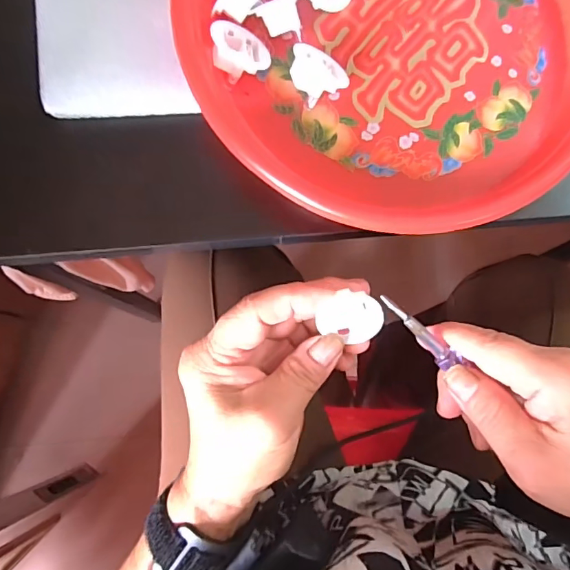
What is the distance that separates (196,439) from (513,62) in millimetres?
279

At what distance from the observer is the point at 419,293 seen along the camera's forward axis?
3.304 ft

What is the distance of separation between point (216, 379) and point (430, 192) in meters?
0.15

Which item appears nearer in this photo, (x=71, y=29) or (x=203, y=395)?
(x=203, y=395)

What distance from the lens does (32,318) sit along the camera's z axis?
918mm

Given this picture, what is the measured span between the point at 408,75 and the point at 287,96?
7.2 centimetres

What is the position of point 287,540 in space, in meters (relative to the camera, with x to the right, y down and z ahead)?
(0.002, 0.140, 0.252)

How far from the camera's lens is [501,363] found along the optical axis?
0.689 ft

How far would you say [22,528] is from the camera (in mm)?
668

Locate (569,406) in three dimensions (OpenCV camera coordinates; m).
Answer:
(0.122, 0.052, 0.185)

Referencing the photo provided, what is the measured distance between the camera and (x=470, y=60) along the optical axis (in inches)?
10.97

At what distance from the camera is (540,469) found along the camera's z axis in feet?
0.62

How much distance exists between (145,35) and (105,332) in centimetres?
80.7

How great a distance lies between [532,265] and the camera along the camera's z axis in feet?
1.44

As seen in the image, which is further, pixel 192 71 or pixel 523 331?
pixel 523 331

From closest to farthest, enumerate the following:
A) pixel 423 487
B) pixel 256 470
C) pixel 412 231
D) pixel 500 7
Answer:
pixel 256 470, pixel 412 231, pixel 500 7, pixel 423 487

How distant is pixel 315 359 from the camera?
23.9cm

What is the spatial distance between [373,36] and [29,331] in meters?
0.85

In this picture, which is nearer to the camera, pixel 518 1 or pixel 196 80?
pixel 196 80

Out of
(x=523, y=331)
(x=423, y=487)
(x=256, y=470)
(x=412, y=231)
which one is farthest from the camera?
(x=523, y=331)

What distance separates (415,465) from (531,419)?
0.626 ft

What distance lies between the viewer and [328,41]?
28.3cm

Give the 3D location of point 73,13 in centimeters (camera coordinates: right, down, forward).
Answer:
(-11.3, -14.9, 29.3)
